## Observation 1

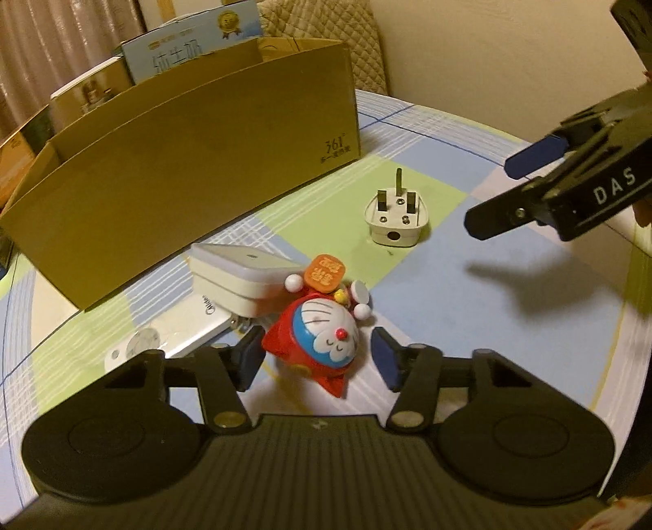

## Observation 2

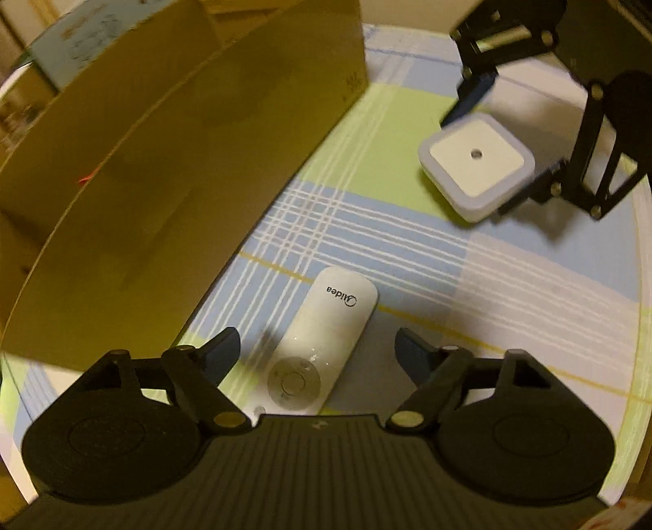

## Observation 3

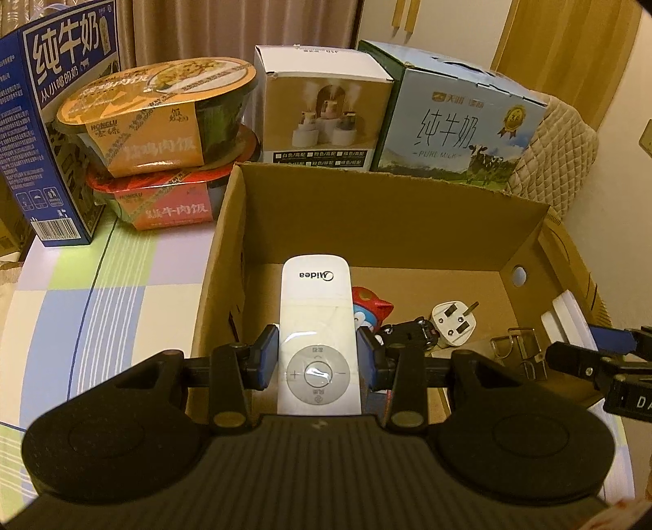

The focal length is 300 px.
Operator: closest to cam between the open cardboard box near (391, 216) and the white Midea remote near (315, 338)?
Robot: white Midea remote
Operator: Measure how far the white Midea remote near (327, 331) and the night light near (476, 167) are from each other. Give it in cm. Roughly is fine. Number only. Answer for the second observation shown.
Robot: 13
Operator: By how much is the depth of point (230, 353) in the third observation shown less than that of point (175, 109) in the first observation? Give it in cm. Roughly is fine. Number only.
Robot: 9
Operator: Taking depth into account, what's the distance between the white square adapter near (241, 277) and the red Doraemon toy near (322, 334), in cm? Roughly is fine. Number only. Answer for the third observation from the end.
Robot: 5
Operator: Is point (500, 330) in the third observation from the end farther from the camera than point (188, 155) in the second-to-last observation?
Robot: Yes.
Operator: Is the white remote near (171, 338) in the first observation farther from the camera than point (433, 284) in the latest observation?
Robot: No.
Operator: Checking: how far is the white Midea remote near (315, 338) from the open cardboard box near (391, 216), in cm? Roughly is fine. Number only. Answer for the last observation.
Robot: 16
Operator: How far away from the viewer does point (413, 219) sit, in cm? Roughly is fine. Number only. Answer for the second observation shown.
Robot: 21
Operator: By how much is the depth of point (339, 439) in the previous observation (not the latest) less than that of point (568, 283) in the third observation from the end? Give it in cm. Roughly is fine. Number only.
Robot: 12
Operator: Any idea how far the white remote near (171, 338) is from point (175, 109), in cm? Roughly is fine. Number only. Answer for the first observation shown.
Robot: 16
